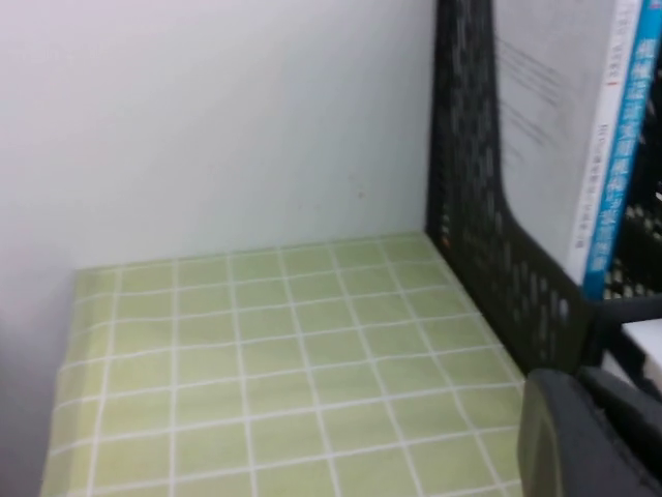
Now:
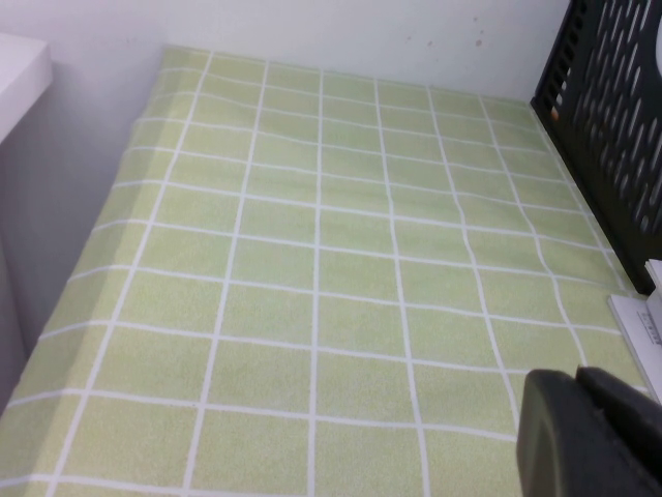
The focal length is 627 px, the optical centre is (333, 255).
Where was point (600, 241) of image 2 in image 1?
[512, 374]
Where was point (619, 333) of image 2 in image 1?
hidden
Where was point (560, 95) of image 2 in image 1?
[445, 226]
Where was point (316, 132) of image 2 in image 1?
[232, 328]
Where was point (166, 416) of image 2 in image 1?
out of view
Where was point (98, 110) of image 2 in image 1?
[23, 339]
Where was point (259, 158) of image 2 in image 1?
[182, 379]
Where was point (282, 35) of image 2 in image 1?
[183, 233]
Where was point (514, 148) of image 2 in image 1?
[417, 289]
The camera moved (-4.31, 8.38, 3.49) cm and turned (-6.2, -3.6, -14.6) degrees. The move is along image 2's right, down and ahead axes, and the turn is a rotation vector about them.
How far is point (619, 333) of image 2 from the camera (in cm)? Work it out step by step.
Same point in image 1: hidden, so can't triangulate
Estimated depth ≈ 37.2 cm
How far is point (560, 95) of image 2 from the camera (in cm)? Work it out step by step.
Same point in image 1: (445, 226)
Lens distortion: small
Corrected for the turn = (445, 226) rotated by (6.2, 3.6, 14.6) degrees = (499, 192)
Parallax in y = 192 - 95 = 97 px
Pixels from centre = 192 - 255 = -63 px
Depth = (focal length · move down - pixels from centre · move ahead) / parallax = (627 · 8.38 - (-63) · 3.49) / 97 = (5254.26 - (-219.87)) / 97 = 5474.13 / 97 = 56.4 cm
